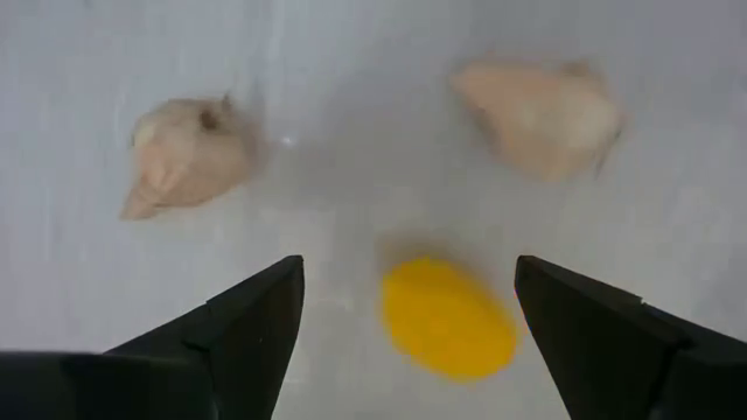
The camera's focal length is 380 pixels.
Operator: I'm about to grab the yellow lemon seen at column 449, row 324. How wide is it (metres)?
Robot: 0.045 metres.
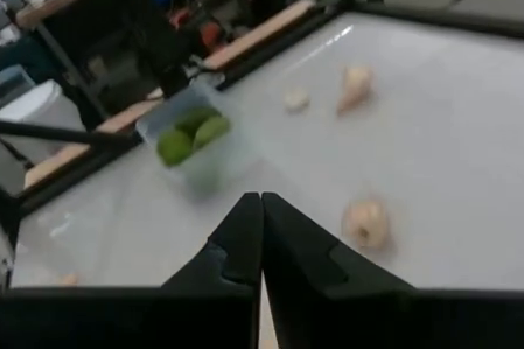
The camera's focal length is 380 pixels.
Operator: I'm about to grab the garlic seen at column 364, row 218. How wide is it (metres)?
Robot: 0.036 metres.
